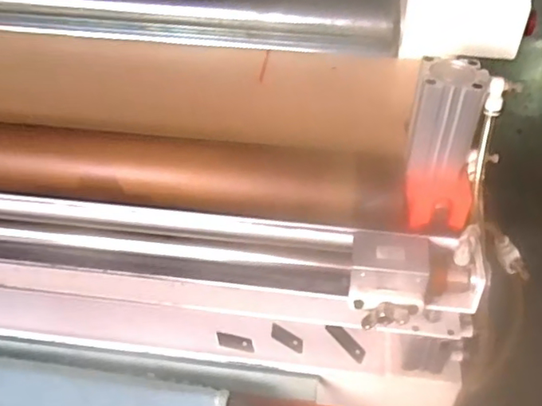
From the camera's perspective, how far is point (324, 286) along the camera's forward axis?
0.583m

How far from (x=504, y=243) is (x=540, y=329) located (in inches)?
47.28

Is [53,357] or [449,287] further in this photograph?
[53,357]

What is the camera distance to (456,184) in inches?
22.12

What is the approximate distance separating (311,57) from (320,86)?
5.1 centimetres

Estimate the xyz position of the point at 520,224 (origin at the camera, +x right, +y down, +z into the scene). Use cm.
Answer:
(78.0, 6.9, 179.2)

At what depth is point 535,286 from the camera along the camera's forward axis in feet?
5.537

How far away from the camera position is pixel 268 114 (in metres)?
0.990

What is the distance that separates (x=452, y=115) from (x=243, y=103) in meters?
0.515

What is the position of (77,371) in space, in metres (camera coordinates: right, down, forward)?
(-0.227, 0.199, 0.693)

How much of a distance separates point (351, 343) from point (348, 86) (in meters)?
0.496

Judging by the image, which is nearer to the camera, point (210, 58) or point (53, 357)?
point (53, 357)

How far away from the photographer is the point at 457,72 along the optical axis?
1.694 ft

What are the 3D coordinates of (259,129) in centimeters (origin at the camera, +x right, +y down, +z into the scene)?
(-1.9, -12.5, 98.7)

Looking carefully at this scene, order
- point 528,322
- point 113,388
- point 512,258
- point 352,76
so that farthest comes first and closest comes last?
1. point 528,322
2. point 352,76
3. point 113,388
4. point 512,258

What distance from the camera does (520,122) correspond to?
2408mm

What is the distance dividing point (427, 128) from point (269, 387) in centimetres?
35.5

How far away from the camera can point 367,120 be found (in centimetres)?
102.0

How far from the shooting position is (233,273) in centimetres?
59.8

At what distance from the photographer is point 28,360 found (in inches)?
27.84

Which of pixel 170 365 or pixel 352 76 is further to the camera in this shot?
pixel 352 76

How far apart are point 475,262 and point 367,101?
21.13 inches

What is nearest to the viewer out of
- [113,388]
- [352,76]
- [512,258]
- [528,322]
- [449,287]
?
[449,287]
